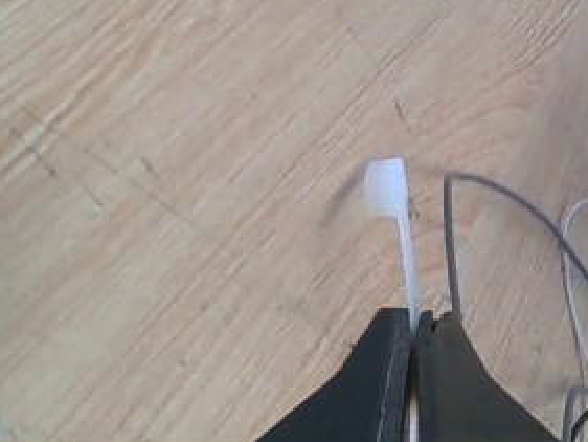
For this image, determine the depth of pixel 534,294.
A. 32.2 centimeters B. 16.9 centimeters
A
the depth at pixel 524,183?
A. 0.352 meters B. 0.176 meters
A
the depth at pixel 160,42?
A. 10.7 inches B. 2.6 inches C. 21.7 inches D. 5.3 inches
A
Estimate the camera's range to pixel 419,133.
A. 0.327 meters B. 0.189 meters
A
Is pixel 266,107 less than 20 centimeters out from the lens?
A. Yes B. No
B
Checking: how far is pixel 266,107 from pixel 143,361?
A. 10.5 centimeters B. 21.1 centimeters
A
